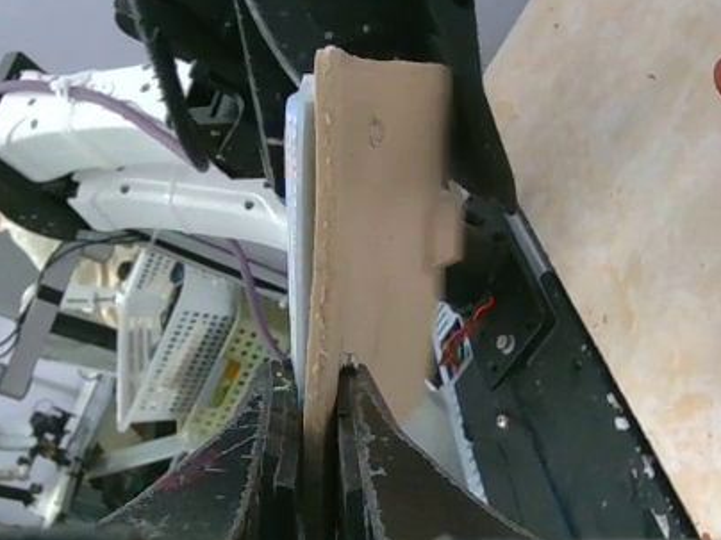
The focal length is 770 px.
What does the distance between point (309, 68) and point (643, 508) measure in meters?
0.269

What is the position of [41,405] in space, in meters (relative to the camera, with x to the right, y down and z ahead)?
(-1.581, 0.673, 3.775)

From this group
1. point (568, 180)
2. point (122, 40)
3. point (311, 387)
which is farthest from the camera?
point (122, 40)

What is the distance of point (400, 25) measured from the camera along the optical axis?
269 mm

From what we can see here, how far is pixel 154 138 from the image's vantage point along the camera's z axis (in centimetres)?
46.4

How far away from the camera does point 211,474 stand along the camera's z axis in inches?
3.46

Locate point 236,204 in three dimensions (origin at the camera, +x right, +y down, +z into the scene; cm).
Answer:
(-8.7, -4.6, 53.9)

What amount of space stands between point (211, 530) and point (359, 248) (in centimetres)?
8.2

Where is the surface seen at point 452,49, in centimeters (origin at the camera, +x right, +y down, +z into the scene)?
(3.0, -7.2, 25.2)

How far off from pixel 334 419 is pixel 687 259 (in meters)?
0.344

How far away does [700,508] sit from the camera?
13.75 inches

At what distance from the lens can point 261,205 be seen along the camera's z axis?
21.11 inches

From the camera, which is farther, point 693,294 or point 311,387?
point 693,294

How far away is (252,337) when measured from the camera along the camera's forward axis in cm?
98.3

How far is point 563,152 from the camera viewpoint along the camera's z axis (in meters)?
0.573

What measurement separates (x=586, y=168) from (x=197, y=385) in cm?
62.7

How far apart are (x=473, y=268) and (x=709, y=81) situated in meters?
0.201

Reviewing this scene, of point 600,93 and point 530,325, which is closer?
point 530,325

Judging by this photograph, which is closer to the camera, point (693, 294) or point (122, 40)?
point (693, 294)

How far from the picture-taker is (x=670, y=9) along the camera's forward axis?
0.513 m

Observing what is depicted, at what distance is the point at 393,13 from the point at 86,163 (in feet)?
1.048

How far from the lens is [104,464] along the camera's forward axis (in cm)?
317.9

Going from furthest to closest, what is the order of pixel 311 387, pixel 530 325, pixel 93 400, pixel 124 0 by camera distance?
pixel 93 400, pixel 530 325, pixel 124 0, pixel 311 387
